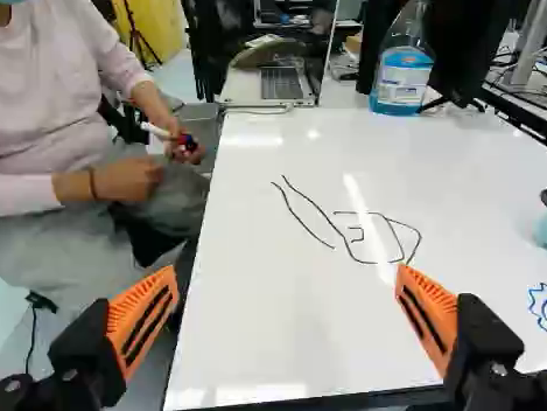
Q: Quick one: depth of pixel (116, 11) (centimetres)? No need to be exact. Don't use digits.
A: Three hundred twenty-five centimetres.
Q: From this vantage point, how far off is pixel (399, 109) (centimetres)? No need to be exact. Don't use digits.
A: Fifty-nine centimetres.
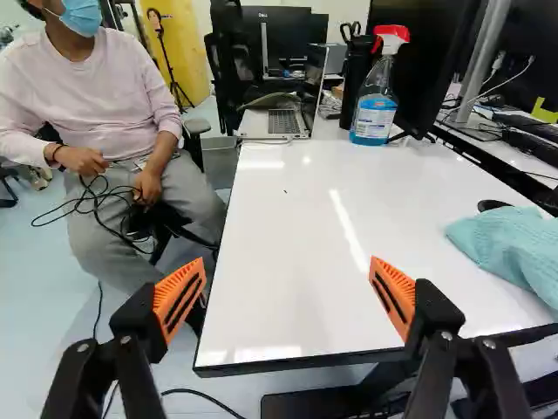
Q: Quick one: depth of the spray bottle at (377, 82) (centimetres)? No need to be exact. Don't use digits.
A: Fifty-one centimetres.
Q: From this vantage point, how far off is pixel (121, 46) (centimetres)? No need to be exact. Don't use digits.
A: Sixty-two centimetres.
